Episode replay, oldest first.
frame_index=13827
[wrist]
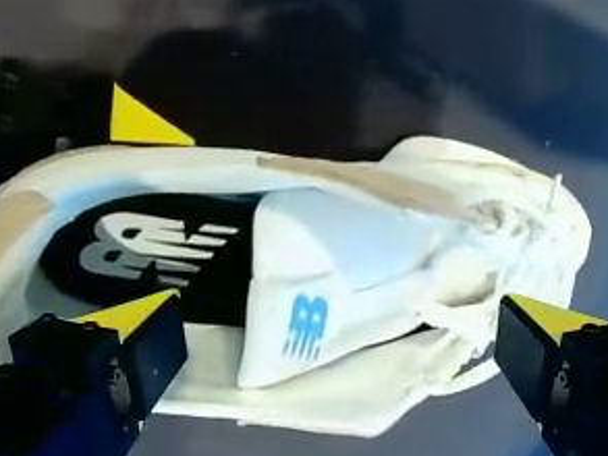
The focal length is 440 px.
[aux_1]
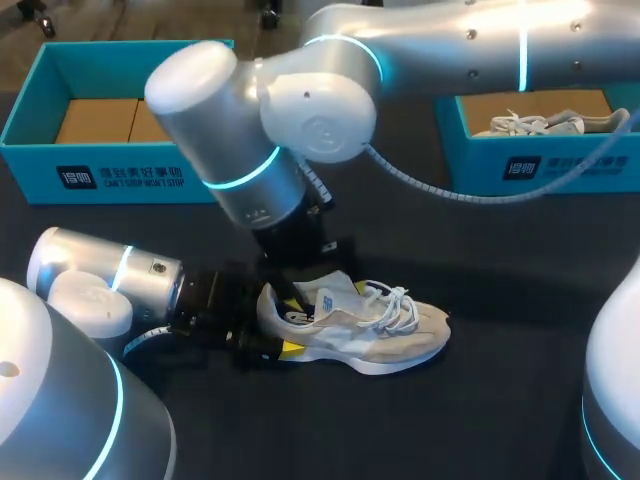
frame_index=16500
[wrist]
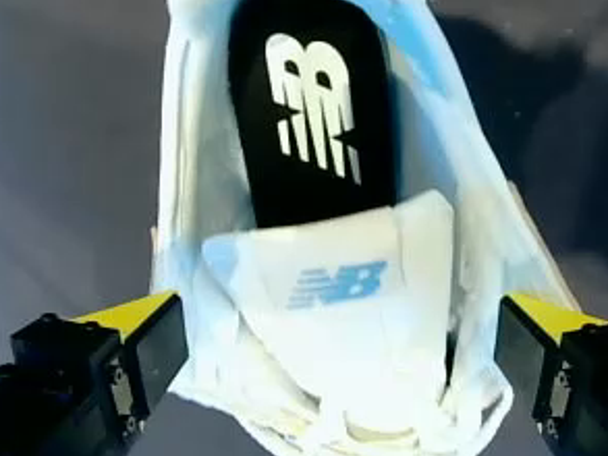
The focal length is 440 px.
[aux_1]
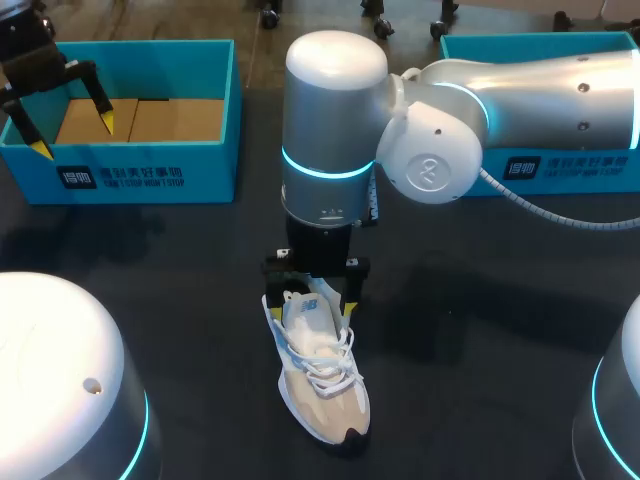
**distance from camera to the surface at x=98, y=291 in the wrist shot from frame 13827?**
Around 0.160 m

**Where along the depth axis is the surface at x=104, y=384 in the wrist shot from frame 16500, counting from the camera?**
Around 0.074 m

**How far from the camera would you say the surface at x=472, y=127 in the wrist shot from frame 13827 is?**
Around 0.233 m

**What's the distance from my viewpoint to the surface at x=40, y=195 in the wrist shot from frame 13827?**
Around 0.107 m

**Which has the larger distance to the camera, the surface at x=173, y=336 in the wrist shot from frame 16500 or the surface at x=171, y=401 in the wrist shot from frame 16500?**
The surface at x=171, y=401 in the wrist shot from frame 16500

